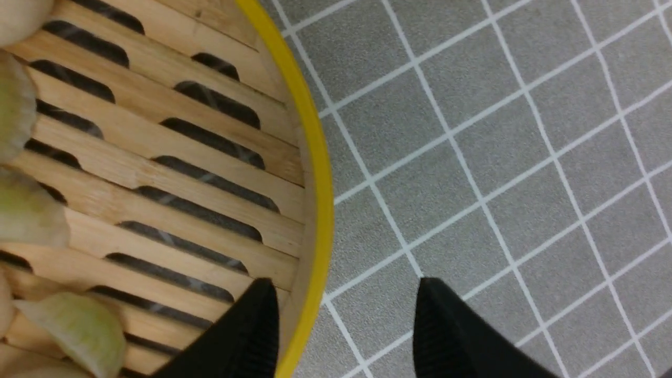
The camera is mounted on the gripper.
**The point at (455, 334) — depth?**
88 mm

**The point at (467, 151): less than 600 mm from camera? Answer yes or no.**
yes

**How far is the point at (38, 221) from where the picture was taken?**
171 mm

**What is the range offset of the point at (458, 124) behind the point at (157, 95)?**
48 mm

